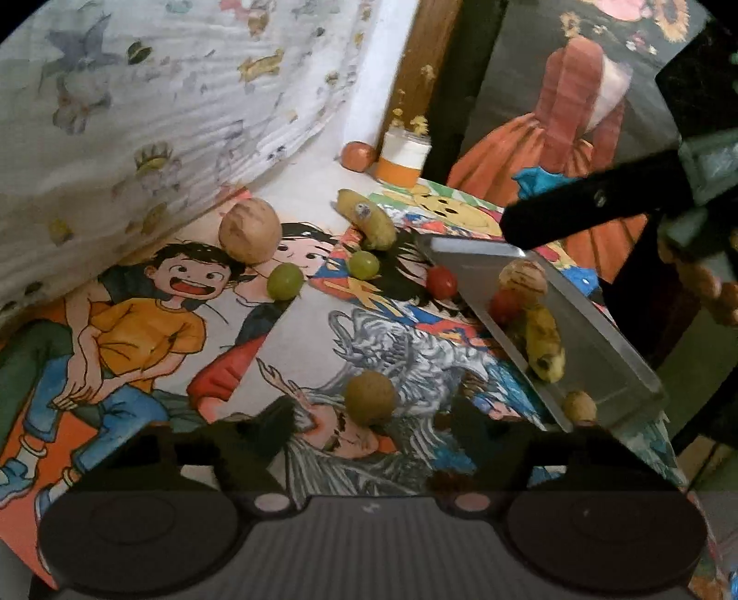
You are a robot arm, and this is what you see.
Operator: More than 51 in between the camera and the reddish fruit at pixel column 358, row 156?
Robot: no
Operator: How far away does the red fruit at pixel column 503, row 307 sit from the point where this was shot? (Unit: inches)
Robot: around 11.2 in
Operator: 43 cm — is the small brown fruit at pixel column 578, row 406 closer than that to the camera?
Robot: yes
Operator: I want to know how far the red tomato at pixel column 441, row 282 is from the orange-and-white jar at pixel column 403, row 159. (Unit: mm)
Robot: around 356 mm
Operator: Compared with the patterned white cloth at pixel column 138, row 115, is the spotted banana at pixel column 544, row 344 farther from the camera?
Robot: yes
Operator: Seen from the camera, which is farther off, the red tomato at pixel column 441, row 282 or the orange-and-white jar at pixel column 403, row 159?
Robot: the orange-and-white jar
